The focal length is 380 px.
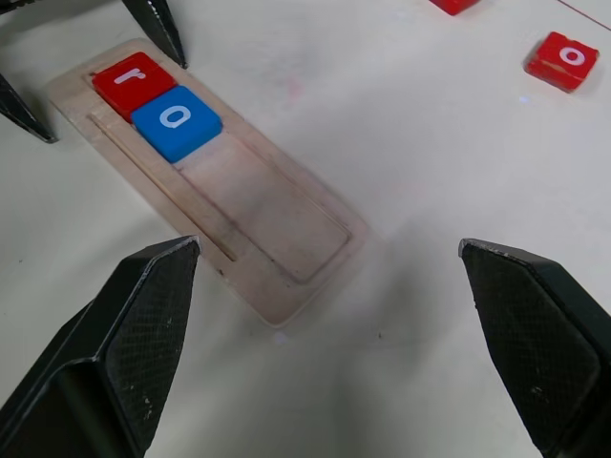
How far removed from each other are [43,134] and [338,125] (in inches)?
5.70

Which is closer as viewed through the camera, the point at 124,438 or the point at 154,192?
the point at 124,438

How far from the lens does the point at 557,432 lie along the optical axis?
2.57 inches

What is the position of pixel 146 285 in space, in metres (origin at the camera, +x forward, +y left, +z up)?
(0.069, 0.028, -0.011)

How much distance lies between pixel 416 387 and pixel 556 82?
0.194 metres

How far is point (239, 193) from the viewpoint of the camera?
0.175m

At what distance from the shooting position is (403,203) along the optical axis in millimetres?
177

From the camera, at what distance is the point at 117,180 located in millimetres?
177

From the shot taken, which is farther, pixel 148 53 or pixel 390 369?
pixel 148 53

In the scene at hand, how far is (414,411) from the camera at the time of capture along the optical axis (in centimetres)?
13.7

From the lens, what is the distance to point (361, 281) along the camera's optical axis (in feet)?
0.523

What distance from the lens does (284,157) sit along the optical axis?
0.184 metres

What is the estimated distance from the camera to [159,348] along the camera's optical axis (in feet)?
0.243

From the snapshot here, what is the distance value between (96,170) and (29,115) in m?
0.039

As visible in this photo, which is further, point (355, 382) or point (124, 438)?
point (355, 382)

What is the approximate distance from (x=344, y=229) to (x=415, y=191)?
0.042 metres

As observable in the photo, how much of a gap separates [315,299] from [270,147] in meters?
0.079

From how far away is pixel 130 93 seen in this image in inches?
7.41

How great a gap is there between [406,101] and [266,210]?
0.102 meters

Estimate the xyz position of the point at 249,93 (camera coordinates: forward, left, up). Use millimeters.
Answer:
(204, 28, 73)

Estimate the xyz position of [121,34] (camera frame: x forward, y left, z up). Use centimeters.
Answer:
(22.1, 10.6, 11.5)

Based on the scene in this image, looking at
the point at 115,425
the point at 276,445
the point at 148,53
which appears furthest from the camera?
the point at 148,53

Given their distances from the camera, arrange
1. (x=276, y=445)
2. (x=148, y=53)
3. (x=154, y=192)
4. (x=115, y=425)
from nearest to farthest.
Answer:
(x=115, y=425) < (x=276, y=445) < (x=154, y=192) < (x=148, y=53)
